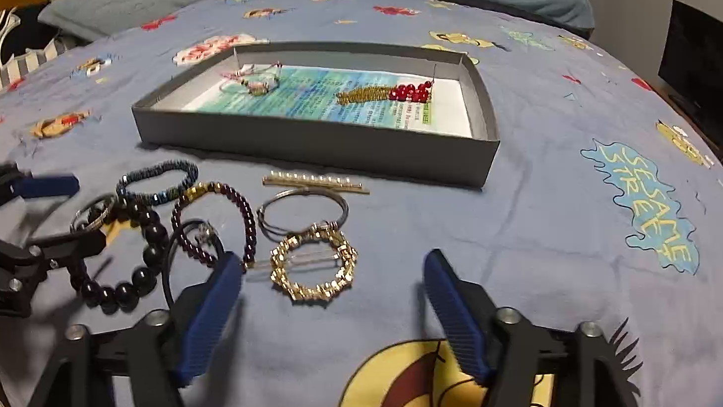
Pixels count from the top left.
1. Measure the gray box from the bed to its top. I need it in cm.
3.2 centimetres.
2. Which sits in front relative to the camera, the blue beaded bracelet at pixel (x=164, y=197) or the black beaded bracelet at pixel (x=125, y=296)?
The black beaded bracelet.
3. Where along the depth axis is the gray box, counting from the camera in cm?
22.1 centimetres.
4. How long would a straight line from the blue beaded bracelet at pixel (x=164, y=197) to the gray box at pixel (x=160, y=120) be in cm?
7.6 centimetres.
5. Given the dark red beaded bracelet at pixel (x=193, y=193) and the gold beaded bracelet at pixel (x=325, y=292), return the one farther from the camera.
The dark red beaded bracelet.
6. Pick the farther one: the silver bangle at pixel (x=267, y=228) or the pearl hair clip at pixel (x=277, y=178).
The pearl hair clip.
